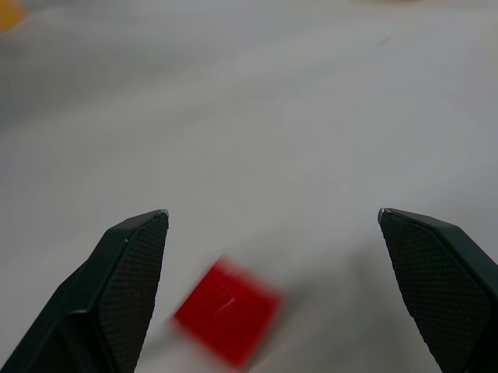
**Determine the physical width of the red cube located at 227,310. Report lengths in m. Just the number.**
0.026

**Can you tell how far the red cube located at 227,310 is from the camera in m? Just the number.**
0.097

